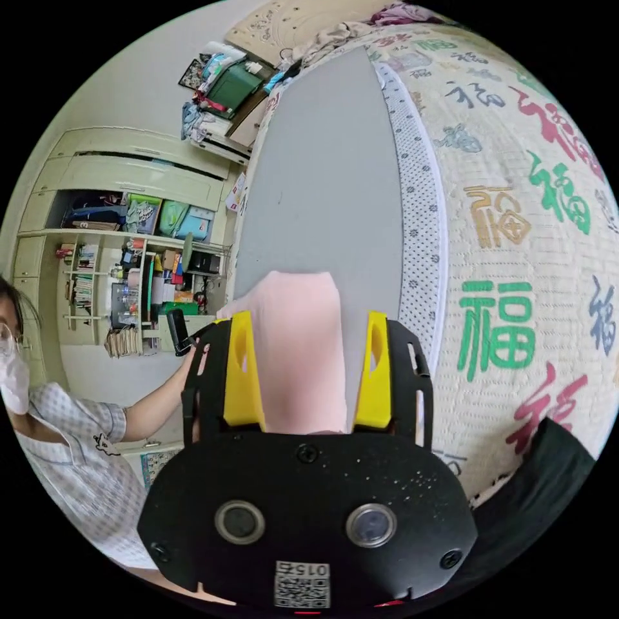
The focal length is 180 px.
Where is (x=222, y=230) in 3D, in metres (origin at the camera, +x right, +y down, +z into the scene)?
(-1.085, -1.018, 1.912)

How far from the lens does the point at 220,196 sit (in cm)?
178.8

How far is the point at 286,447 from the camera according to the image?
4.6 centimetres

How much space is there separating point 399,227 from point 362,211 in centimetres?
6.2

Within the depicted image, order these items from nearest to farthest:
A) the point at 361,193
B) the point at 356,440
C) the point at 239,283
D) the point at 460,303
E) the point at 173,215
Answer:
the point at 356,440, the point at 460,303, the point at 361,193, the point at 239,283, the point at 173,215

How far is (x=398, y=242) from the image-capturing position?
0.194 m

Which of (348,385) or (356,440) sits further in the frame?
(348,385)

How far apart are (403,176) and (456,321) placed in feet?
0.634

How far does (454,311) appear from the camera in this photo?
0.159m

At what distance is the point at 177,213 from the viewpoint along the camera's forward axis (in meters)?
1.486

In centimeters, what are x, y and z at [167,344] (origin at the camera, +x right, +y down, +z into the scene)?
(-162.8, 33.8, 165.5)

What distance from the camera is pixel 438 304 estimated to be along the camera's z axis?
169 mm

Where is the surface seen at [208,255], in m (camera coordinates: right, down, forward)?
(-1.142, -0.659, 1.763)

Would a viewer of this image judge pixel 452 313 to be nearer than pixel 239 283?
Yes

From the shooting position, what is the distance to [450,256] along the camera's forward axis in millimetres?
160

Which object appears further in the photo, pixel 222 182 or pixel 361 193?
pixel 222 182

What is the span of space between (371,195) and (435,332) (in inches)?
7.74

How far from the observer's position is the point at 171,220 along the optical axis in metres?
1.475

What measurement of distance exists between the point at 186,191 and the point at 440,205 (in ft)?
7.779

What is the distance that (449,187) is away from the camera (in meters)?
0.148

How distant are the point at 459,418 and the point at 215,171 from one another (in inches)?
106.25

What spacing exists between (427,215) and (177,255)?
87.42 inches

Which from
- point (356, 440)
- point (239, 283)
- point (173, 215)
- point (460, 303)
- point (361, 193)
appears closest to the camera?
point (356, 440)
